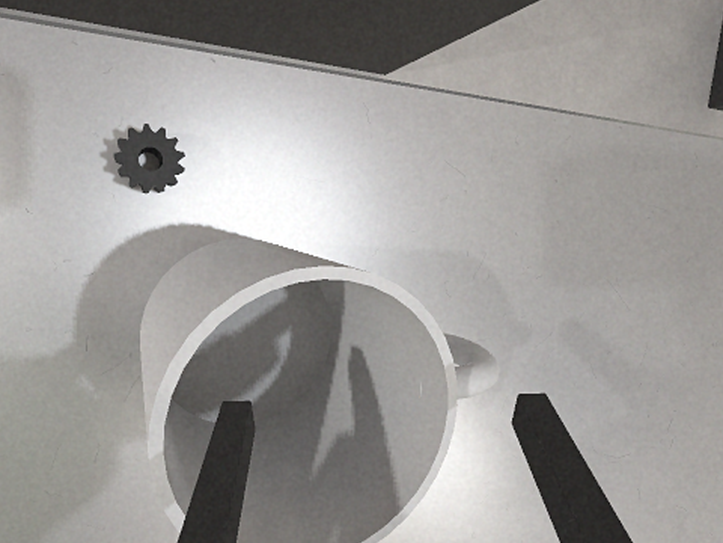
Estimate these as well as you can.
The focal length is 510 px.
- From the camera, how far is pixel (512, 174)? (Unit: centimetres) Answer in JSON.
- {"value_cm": 24.6}
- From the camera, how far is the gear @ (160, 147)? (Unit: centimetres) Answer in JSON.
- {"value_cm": 16.2}
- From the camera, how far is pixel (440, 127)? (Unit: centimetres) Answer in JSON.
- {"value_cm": 22.7}
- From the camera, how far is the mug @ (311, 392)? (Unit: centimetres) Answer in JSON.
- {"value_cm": 20.9}
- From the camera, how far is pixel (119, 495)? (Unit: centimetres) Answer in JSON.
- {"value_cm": 18.9}
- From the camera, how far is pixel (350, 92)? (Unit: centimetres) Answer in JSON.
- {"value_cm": 20.8}
